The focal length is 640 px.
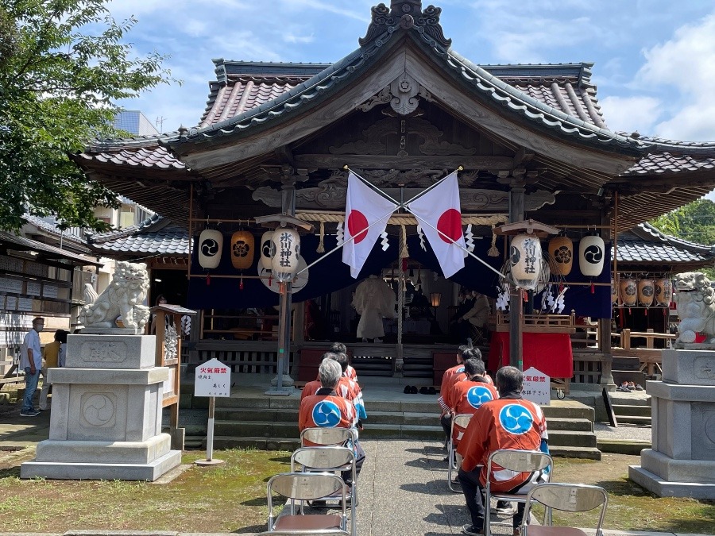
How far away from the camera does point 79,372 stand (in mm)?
7828

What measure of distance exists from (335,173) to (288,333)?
10.4ft

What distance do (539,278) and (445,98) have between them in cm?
383

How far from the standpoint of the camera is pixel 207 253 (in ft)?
41.5

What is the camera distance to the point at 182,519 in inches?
247

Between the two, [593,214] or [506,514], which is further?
[593,214]

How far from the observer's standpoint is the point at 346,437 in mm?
6016

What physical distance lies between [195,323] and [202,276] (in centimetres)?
169

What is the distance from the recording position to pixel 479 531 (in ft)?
18.3

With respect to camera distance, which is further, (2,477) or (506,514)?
(2,477)

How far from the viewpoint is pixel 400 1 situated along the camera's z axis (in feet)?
35.3

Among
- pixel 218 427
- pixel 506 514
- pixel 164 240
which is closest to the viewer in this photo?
pixel 506 514

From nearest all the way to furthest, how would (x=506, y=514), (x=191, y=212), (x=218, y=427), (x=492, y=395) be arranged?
(x=506, y=514) → (x=492, y=395) → (x=218, y=427) → (x=191, y=212)

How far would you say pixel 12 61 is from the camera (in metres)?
13.3

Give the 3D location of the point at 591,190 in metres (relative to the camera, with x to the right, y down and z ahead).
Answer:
(4.31, -1.42, 11.82)

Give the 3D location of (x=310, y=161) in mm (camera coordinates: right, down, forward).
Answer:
(-873, -1966, 11852)

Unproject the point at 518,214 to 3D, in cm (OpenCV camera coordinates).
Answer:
(292, -96, 1163)

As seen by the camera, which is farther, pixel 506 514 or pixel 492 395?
pixel 492 395

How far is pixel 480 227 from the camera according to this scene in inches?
516

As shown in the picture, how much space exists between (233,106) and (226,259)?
3923mm

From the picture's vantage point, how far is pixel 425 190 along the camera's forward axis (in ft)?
37.2

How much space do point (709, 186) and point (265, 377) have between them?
931 centimetres

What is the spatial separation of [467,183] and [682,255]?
9308 mm
